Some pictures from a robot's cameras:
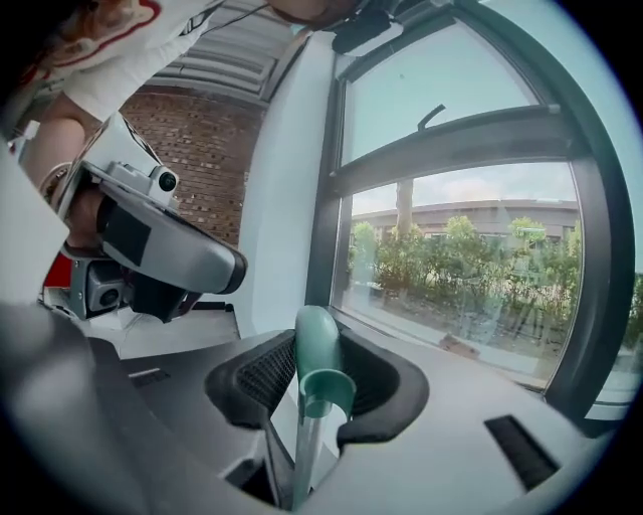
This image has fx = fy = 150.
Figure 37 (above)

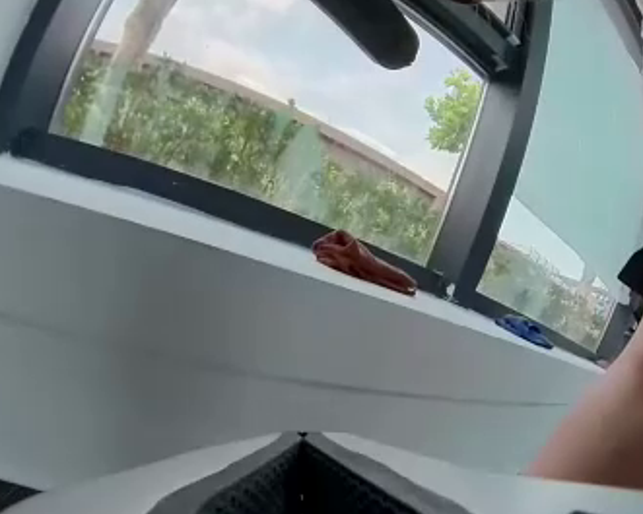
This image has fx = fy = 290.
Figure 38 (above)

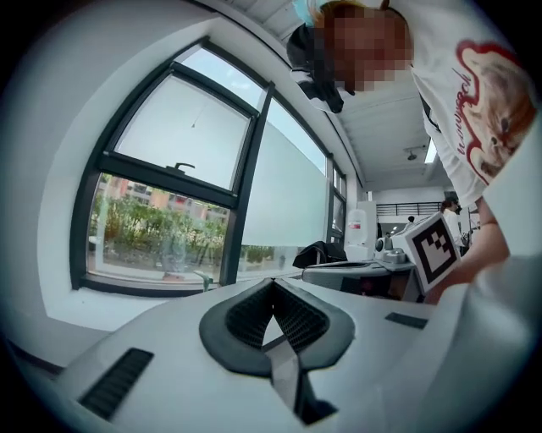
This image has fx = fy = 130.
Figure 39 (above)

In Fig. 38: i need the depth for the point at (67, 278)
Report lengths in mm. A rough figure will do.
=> The z-distance from the camera to the point at (67, 278) is 165 mm.
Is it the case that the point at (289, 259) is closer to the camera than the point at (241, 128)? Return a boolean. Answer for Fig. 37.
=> True
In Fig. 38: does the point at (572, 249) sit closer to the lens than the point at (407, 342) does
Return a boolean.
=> False
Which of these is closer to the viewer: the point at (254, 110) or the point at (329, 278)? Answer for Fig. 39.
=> Of the point at (254, 110) and the point at (329, 278), the lower depth value goes to the point at (329, 278).
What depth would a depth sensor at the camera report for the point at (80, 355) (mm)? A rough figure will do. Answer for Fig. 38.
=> In camera coordinates, the point at (80, 355) has a depth of 176 mm.
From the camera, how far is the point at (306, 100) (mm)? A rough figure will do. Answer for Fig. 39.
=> Seen from the camera, the point at (306, 100) lies at a depth of 1367 mm.
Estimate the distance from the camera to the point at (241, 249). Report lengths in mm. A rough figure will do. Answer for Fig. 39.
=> The range from the camera to the point at (241, 249) is 1009 mm.
